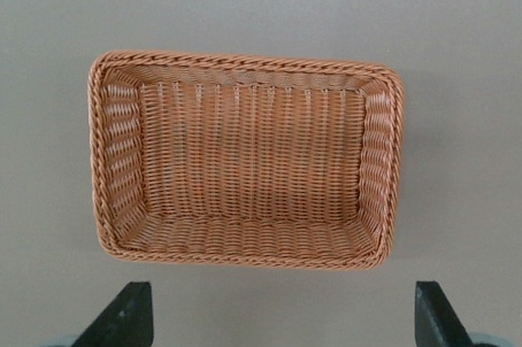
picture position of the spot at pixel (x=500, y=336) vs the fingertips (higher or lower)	lower
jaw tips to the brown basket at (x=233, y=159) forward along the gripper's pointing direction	38 cm
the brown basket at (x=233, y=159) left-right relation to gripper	left
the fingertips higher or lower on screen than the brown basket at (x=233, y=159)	lower
